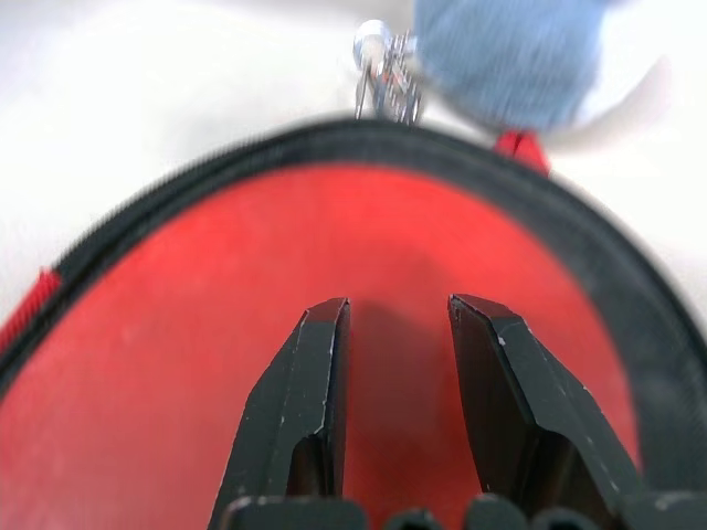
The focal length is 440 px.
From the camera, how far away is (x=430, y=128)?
0.450ft

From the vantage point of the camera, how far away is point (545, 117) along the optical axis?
0.14m

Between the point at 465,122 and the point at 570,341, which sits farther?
the point at 465,122

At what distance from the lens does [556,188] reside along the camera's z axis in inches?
5.13

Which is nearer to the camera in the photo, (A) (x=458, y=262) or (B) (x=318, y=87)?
(A) (x=458, y=262)

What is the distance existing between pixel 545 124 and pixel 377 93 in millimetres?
57

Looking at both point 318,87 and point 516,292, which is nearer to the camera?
point 516,292

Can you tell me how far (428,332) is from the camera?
10.6cm

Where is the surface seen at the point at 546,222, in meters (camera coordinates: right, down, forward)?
(0.059, -0.012, 0.129)

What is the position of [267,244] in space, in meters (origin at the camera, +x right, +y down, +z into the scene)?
(-0.022, -0.006, 0.120)

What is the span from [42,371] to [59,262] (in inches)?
1.17

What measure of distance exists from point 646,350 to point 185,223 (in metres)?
0.13

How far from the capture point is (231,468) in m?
0.06

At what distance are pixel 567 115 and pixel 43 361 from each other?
16.8 centimetres

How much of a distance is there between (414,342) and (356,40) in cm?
12.3

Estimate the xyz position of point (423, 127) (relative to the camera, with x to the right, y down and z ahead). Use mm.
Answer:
(24, -43, 137)

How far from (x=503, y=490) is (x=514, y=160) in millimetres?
98

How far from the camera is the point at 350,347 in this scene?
0.331ft

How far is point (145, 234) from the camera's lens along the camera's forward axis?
0.395 feet

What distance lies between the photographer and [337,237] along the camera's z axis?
12.2 cm

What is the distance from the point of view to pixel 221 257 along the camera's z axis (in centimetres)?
11.8
